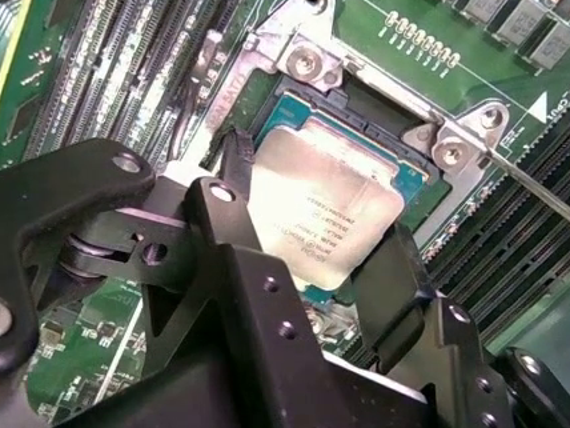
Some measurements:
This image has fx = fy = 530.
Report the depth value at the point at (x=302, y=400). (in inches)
2.7 in
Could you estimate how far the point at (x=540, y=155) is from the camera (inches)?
5.9 in
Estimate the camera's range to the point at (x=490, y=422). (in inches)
3.5 in
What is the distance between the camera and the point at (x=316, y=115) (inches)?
5.5 in
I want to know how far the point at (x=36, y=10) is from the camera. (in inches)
4.1 in
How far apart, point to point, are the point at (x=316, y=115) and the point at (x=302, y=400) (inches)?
3.4 in
